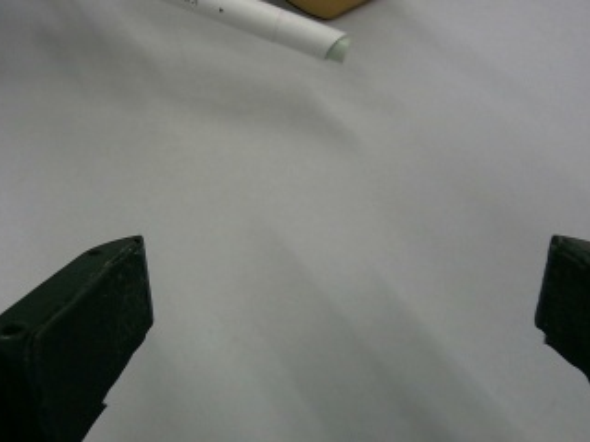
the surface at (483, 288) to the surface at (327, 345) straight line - 62 mm
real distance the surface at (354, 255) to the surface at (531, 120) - 112 mm
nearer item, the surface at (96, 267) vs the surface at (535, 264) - the surface at (96, 267)
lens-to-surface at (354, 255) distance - 152 mm
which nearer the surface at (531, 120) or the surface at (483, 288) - the surface at (483, 288)
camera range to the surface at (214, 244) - 154 mm
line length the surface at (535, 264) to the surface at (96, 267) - 149 mm
